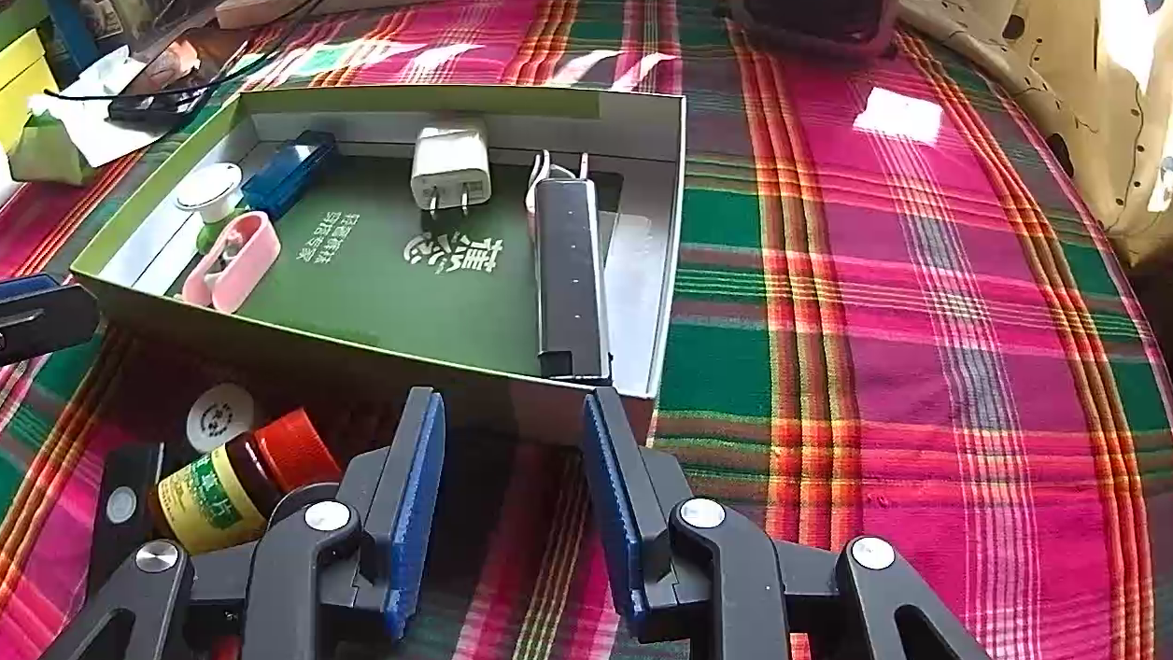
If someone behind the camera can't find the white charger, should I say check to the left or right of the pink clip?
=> right
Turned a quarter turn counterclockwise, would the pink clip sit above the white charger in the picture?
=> no
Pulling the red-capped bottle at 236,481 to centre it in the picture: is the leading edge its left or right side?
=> right
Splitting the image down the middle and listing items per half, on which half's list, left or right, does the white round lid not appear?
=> right
